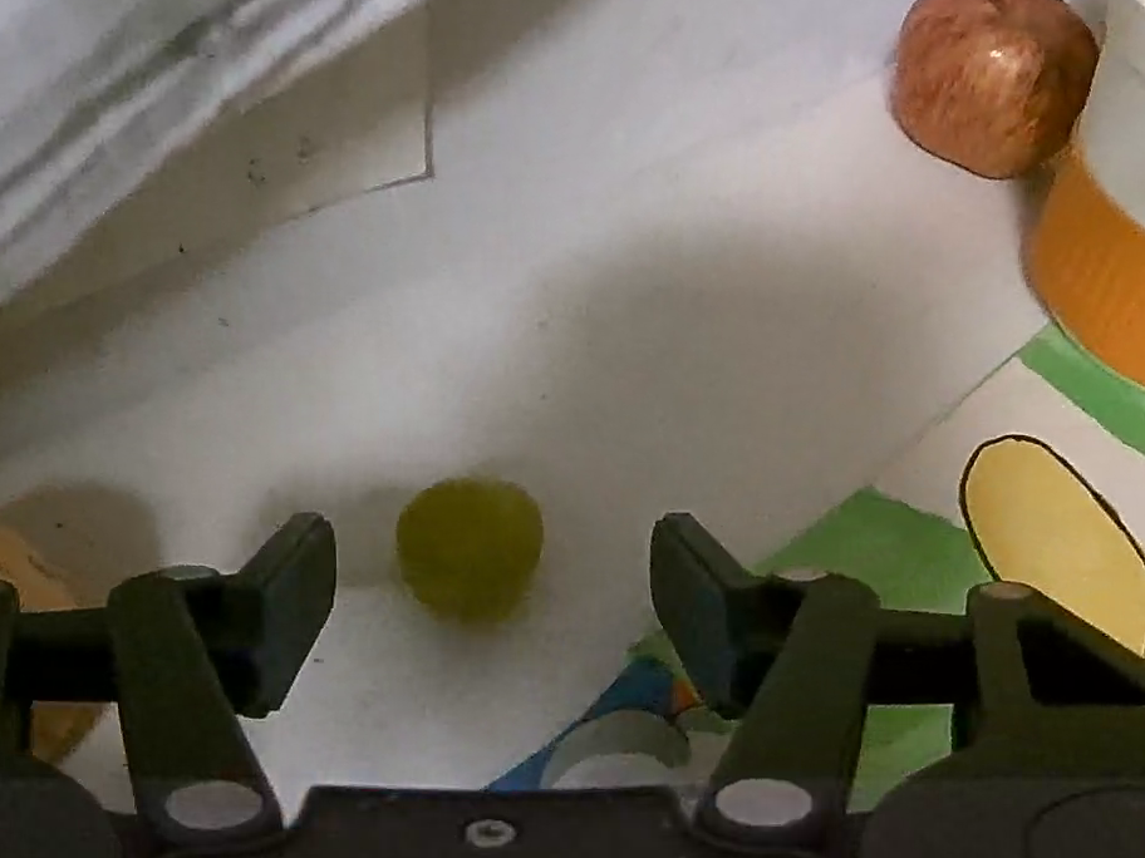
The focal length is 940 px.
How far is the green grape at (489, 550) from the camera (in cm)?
17.1
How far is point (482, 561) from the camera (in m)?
0.16
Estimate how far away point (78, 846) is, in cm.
4.9
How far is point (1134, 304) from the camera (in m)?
0.19
